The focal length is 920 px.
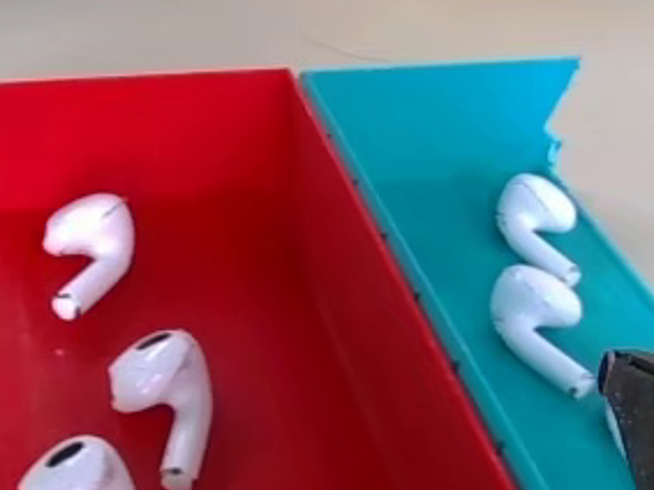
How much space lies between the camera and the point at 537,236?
23.0 centimetres

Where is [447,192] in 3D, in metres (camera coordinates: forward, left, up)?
(0.248, -0.031, 0.013)

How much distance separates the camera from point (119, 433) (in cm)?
17.5

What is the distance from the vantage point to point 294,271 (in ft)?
0.717

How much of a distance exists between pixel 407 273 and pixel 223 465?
0.051m

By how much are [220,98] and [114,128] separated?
2.5 cm

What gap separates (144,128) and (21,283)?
0.148ft

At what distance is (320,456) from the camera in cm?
17.8

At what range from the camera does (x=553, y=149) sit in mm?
261

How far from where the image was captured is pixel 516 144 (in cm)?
25.5

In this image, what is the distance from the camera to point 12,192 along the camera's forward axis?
21.1 centimetres

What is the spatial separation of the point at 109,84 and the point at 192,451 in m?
0.085

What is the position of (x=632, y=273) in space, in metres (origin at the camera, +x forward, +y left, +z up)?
(0.232, -0.075, -0.008)

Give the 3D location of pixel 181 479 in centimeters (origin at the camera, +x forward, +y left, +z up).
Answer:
(16.4, 2.7, -4.3)

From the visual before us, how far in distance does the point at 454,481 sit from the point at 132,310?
8.5cm

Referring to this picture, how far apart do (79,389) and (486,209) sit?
11.7cm

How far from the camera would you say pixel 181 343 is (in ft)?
0.585

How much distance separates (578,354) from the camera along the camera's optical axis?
0.683 feet
